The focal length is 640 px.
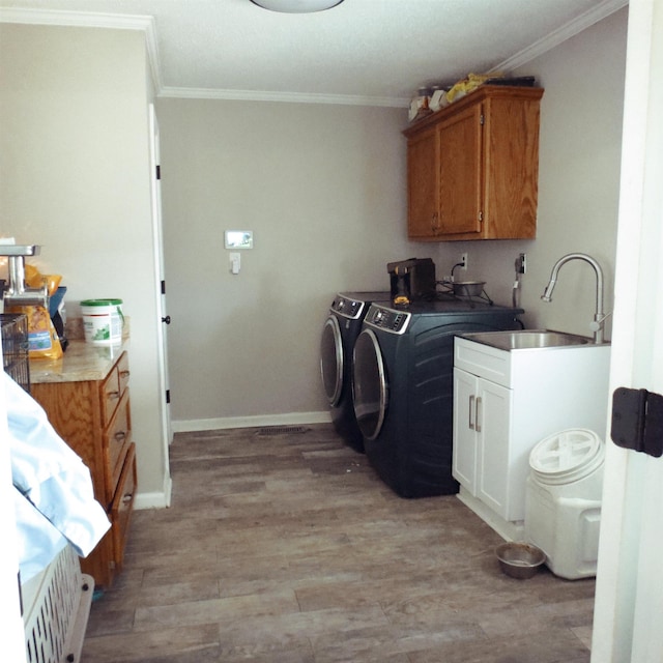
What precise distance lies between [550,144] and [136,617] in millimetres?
2751

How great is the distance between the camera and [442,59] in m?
3.42

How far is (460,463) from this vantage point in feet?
10.0

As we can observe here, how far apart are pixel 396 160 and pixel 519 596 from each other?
3.02 meters

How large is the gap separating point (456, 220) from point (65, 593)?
8.58 feet

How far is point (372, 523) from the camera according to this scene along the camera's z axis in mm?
2863

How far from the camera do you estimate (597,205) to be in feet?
9.28

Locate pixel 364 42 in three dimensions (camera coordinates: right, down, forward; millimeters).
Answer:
(162, -1432, 3158)

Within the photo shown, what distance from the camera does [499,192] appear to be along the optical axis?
127 inches

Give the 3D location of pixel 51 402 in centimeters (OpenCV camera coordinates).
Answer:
(-92, 23, 210)

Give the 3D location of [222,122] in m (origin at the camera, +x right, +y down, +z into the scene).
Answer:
(-0.71, -1.35, 4.12)

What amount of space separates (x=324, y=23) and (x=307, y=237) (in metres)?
1.65

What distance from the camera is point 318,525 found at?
2.85 metres

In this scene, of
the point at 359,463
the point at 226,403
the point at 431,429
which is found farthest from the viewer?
the point at 226,403

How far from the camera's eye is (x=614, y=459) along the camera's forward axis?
3.16 feet

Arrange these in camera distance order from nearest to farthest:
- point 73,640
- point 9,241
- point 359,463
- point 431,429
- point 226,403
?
point 73,640
point 9,241
point 431,429
point 359,463
point 226,403

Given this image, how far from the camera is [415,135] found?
4.09 metres

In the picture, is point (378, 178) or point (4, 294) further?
point (378, 178)

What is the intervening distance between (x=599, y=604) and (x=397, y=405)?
2.07 metres

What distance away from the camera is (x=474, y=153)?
3.26 m

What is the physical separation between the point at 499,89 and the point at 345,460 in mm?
2160

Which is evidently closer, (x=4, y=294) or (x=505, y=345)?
(x=4, y=294)
